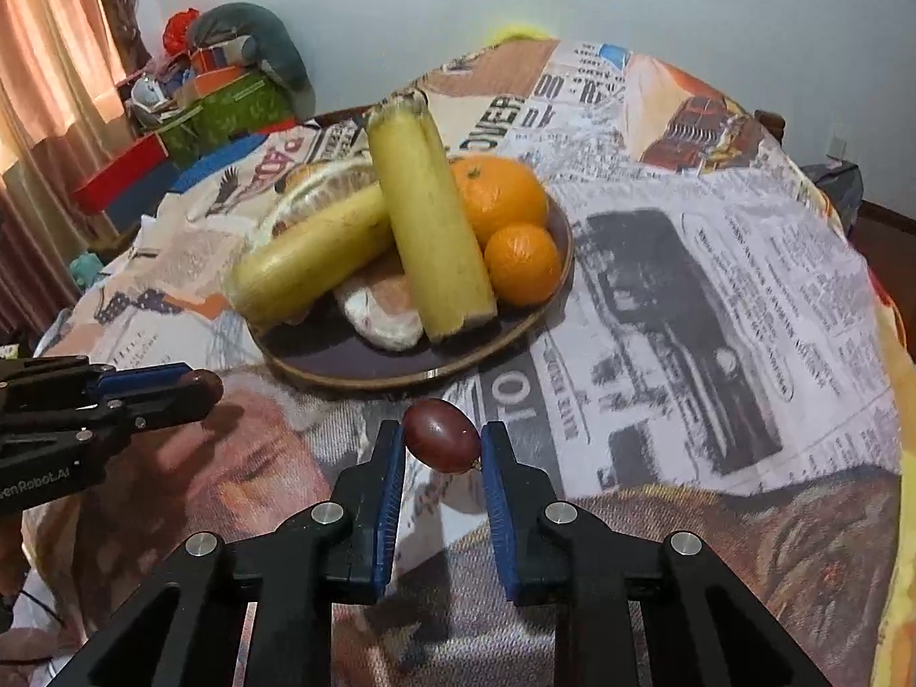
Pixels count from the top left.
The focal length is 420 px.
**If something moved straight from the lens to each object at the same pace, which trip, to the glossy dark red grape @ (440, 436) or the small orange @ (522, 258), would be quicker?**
the glossy dark red grape

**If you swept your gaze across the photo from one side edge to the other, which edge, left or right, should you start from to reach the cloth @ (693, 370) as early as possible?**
right

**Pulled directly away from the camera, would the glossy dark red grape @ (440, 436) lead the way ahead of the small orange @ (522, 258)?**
no

